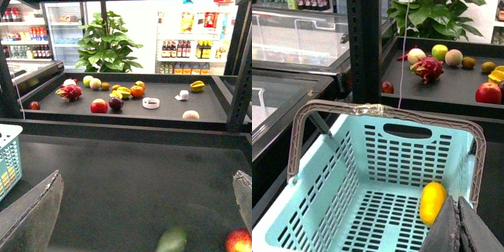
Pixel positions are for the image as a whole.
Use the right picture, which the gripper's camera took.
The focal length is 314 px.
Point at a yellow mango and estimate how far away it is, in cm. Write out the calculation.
Pixel: (432, 200)
Opposite edges: (421, 220), (440, 182)
Apparent span = sqrt((440 - 421)^2 + (220 - 182)^2) = 42 px
True span: about 9.6 cm
Depth = focal length * true span / apparent span = 314 * 9.6 / 42 = 71.8 cm
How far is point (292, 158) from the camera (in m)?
0.474
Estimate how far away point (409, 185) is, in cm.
76.6
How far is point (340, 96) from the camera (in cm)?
98.7
